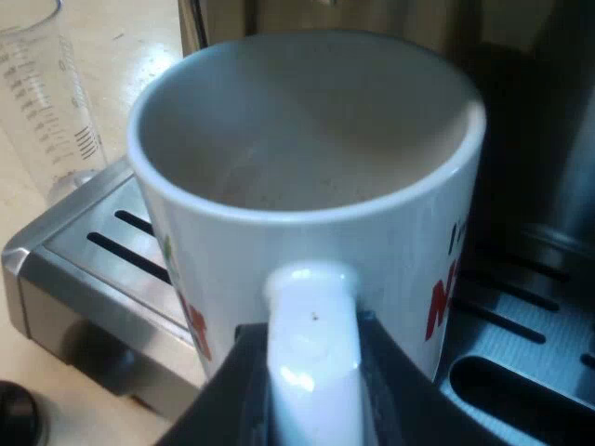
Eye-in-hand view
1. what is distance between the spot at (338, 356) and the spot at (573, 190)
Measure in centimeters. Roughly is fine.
about 15 cm
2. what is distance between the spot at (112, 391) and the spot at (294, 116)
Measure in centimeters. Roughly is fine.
about 14 cm
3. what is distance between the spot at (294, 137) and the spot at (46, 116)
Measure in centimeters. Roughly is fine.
about 17 cm
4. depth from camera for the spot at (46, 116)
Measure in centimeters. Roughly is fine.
about 29 cm
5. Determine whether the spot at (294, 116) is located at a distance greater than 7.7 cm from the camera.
yes
